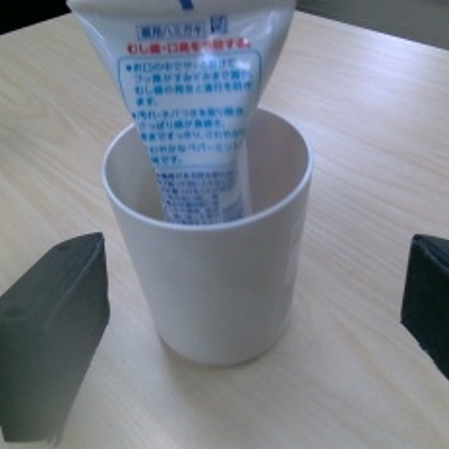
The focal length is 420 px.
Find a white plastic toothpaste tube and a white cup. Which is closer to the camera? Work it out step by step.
White plastic toothpaste tube: at (188, 53), depth ~ 11.9 cm
White cup: at (213, 269), depth ~ 14.0 cm
Compare the depths: 11.9 < 14.0
Closer: white plastic toothpaste tube
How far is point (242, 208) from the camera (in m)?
0.15
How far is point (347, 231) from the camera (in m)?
0.26
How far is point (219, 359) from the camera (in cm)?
19.0
